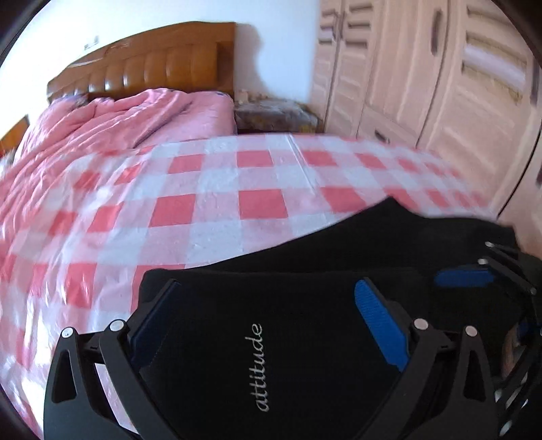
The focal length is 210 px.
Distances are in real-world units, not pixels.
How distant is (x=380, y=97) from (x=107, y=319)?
1.09 m

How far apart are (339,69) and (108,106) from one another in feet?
4.54

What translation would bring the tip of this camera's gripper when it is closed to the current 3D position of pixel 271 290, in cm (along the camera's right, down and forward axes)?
(0.1, 1.4, 1.6)

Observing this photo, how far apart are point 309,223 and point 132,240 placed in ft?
0.69

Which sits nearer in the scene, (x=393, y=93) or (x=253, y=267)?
(x=253, y=267)

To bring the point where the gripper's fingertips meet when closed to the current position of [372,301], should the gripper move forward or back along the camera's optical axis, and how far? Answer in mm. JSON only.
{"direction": "back", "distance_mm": 38}

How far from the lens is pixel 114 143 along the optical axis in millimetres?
533

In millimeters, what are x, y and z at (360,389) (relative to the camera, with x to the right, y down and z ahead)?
(64, 117, 102)

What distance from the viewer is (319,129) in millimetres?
1389

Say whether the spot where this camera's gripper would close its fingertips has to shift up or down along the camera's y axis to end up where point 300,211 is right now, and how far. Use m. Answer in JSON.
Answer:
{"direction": "up", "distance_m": 0.049}

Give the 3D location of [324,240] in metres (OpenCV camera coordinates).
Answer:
(0.051, 0.017, 0.193)

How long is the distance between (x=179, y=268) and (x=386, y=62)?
102.7 centimetres

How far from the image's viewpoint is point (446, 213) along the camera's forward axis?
0.923 ft

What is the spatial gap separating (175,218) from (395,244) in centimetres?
25.4

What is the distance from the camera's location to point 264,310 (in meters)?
0.14

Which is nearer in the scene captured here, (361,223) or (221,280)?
(221,280)

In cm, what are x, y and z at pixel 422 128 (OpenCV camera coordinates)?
(54.3, -33.8, 54.4)

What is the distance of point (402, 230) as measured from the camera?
0.21 meters

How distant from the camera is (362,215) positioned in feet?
0.71

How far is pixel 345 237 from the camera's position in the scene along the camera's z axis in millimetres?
197

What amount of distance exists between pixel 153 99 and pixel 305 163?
1.06 metres

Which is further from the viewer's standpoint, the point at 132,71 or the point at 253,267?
the point at 132,71

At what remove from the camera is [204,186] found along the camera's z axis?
0.28 m

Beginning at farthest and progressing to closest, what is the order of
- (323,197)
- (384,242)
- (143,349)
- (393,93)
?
(393,93), (323,197), (384,242), (143,349)

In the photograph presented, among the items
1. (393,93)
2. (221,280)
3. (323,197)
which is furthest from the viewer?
(393,93)

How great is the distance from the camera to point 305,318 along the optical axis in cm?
13.9

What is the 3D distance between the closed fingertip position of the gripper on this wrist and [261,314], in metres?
0.03
